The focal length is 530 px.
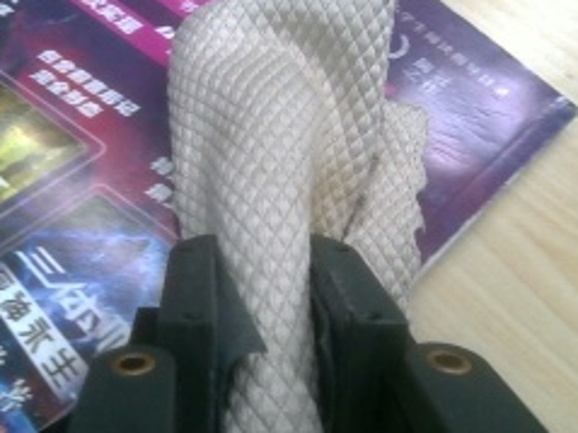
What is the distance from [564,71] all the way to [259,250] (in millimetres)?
155

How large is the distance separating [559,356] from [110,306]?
0.355ft

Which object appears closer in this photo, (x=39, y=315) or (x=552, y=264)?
(x=39, y=315)

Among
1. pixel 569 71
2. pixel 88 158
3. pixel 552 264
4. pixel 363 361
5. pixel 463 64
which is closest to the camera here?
pixel 363 361

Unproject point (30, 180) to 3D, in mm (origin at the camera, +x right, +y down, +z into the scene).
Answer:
(-60, -9, 116)

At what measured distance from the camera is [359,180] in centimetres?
10.8

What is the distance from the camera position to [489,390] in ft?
0.211

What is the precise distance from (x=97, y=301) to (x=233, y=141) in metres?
0.045

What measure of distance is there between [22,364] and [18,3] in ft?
0.340

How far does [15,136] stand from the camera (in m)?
0.121

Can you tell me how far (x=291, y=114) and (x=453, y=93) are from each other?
0.289 ft

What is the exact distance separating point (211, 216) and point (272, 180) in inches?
0.55

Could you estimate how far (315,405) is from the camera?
0.249 ft

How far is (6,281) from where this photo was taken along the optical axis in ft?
0.338

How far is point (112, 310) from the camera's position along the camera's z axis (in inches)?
4.18

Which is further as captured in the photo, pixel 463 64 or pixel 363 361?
pixel 463 64

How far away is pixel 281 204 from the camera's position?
8.6 centimetres

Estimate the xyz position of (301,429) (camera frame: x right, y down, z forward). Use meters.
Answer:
(0.002, 0.030, 0.073)

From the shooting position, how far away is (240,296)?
0.269ft

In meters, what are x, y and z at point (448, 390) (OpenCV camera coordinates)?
(0.018, 0.020, 0.063)

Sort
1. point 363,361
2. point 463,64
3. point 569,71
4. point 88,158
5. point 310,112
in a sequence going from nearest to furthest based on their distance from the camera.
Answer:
point 363,361 → point 310,112 → point 88,158 → point 463,64 → point 569,71

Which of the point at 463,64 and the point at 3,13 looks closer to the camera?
the point at 3,13

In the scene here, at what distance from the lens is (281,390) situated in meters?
0.074
